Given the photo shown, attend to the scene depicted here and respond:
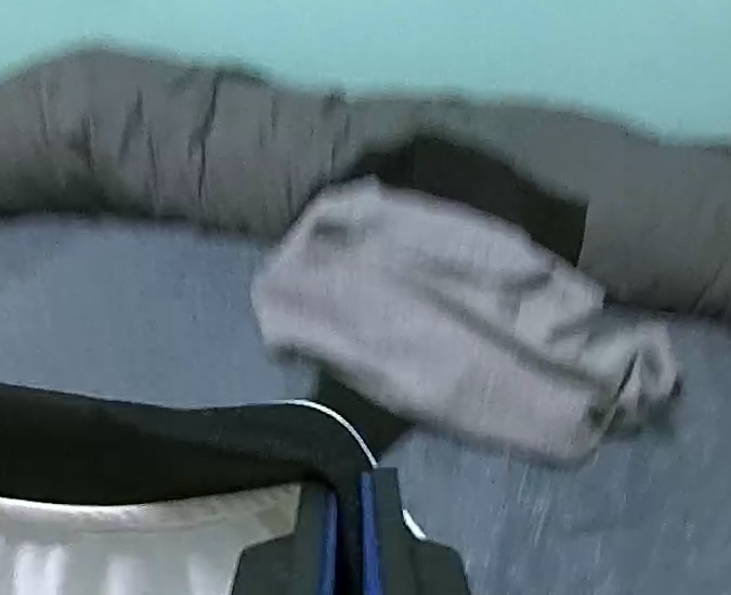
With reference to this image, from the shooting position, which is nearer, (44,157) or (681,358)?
(681,358)

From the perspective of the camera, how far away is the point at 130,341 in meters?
0.713

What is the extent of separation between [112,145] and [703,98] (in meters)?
0.938

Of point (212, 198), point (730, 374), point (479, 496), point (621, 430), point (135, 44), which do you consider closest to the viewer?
point (479, 496)

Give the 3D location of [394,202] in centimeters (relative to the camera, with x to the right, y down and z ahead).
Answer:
(3.4, -11.0, 76.7)

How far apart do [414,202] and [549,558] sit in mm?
434

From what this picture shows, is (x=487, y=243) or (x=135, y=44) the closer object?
(x=487, y=243)

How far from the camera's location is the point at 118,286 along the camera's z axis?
2.663 ft

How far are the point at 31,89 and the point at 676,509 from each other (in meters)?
1.060

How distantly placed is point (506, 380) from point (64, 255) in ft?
2.088

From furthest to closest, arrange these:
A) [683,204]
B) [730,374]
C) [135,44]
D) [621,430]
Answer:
1. [135,44]
2. [683,204]
3. [730,374]
4. [621,430]

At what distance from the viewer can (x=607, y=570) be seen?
47.2 cm

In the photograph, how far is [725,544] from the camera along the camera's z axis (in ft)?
1.589

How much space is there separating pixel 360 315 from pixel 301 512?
56.3cm

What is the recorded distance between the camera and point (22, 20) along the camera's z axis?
4.144 feet

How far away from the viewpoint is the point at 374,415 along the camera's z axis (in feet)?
1.991

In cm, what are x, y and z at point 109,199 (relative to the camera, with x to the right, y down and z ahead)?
(-37.7, -14.6, 92.8)

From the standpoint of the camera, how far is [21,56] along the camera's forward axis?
1.304 metres

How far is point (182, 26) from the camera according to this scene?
1.178 metres

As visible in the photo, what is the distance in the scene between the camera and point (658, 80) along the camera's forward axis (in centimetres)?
98.3

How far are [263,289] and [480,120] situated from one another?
1.369ft

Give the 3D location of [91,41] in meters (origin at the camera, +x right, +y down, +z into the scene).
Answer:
(-0.570, -0.541, 1.242)
